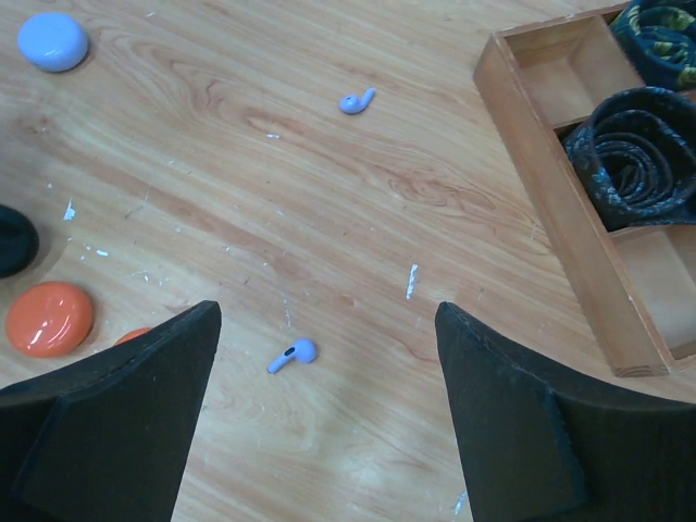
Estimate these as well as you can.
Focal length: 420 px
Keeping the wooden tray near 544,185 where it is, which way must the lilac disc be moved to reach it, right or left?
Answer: right
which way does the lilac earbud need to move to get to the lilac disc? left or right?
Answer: left
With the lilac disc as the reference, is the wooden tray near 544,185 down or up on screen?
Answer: down
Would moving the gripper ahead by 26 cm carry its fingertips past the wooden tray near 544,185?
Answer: yes
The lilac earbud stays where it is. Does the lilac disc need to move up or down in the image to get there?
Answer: down
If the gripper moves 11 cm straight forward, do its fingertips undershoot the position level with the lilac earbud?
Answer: no
